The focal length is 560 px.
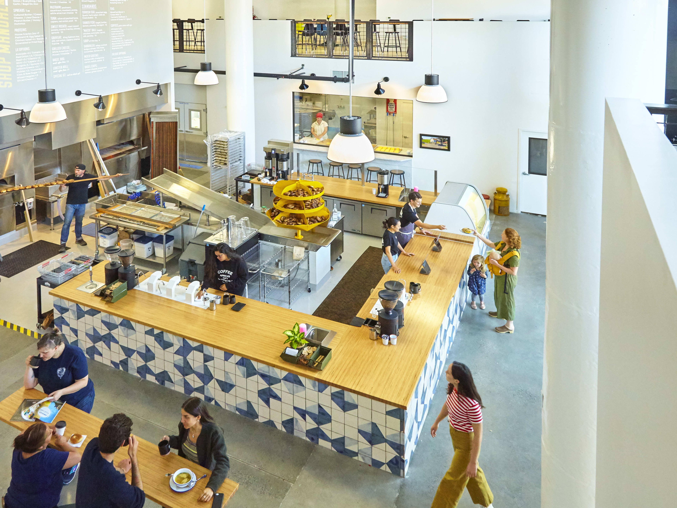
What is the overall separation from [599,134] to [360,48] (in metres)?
10.4

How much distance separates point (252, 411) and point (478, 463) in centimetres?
211

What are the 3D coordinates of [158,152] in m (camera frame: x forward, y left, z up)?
(12.20, 3.93, 2.21)

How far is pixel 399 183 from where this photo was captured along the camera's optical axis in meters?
10.8

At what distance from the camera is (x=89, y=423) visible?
427cm

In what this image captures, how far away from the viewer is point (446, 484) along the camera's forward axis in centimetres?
413

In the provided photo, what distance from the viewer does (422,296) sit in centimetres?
606

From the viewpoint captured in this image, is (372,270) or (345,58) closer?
(372,270)

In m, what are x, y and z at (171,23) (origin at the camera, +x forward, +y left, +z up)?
(11.88, 3.55, 4.89)

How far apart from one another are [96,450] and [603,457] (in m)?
2.91

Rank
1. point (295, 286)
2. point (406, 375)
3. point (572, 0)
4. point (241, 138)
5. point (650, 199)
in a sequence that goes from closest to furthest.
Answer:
1. point (650, 199)
2. point (572, 0)
3. point (406, 375)
4. point (295, 286)
5. point (241, 138)

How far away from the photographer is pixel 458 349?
6.67 m

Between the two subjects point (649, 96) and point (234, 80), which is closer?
point (649, 96)

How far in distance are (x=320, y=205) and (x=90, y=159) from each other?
18.3ft

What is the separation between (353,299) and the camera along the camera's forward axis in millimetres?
7973

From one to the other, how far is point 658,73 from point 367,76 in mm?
10114

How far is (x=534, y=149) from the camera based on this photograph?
11.0 metres

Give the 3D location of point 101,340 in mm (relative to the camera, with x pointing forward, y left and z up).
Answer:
(6051, 2566, -939)

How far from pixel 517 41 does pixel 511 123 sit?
1516 millimetres

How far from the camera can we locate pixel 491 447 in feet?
16.7

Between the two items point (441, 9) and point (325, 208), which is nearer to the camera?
point (325, 208)

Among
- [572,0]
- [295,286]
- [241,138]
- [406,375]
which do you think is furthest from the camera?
[241,138]

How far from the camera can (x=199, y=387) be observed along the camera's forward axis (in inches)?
219
